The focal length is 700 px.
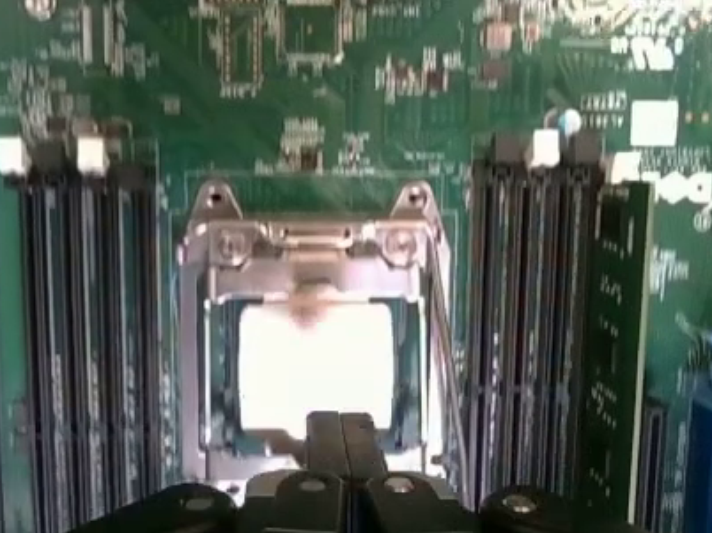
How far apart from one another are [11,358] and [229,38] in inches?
4.29

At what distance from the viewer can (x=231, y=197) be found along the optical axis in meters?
0.190

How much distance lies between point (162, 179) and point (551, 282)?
112mm

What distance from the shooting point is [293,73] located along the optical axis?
186mm

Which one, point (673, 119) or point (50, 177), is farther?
point (673, 119)

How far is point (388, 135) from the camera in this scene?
0.631ft

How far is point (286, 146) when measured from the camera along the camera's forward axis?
190mm

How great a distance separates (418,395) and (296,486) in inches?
3.84

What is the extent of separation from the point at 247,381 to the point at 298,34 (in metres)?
0.096

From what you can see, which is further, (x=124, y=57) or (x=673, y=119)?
(x=673, y=119)

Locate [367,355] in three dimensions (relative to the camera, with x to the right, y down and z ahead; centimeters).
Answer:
(0.3, 2.4, 19.5)

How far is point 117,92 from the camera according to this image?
182 millimetres

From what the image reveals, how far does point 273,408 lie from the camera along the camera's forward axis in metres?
0.195

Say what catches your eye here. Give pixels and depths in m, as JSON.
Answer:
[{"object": "cpu", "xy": [316, 355], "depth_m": 0.194}, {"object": "module", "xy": [608, 335], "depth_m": 0.191}, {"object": "green motherboard", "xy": [255, 16], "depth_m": 0.182}]

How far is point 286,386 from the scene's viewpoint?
19.4 centimetres

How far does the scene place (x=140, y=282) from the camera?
0.190 meters

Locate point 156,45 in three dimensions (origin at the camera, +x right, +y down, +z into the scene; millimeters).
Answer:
(-54, -60, 181)
